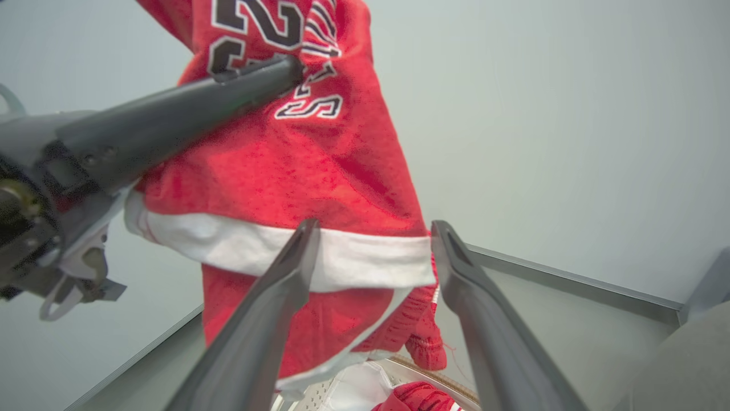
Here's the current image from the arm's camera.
Prompt: At which pixel can you see a white hem, and how far away, in mm?
Response: <342, 260>, 118 millimeters

